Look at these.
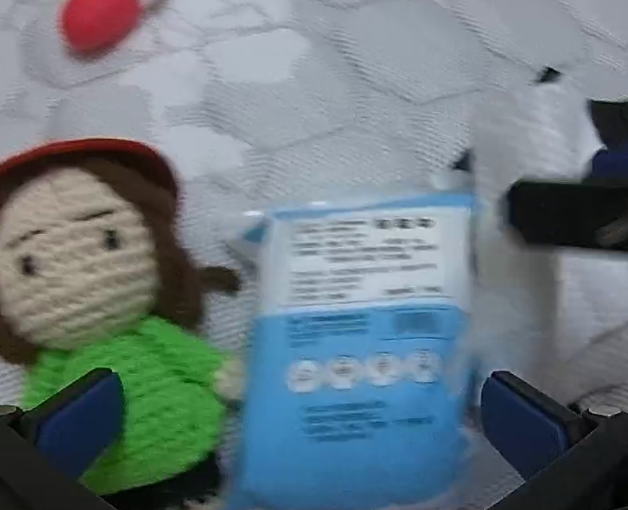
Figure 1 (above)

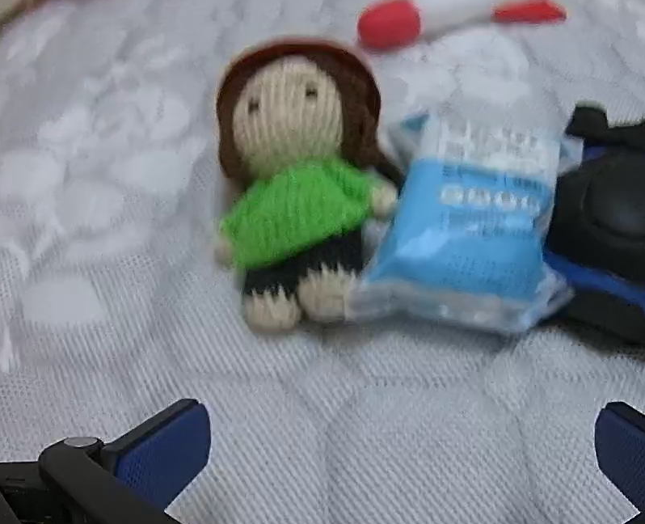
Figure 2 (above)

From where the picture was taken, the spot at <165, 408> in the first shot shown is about 15.6 centimetres away.
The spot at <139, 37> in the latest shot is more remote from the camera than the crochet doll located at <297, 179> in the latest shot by 15.2 centimetres.
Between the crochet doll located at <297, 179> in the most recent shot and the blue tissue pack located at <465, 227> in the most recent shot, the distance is 7.1 centimetres.
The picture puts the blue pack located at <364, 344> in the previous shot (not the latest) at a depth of 15.7 centimetres.
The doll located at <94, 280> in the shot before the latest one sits 16.0 centimetres from the camera.
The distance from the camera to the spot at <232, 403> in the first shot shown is 15.8 centimetres.
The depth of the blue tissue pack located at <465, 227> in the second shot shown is 22.1 centimetres.
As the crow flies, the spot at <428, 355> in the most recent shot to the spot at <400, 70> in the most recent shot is 20.0 centimetres.
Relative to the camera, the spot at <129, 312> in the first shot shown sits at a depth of 16.8 centimetres.
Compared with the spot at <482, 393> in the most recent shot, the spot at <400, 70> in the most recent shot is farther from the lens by 13.7 centimetres.
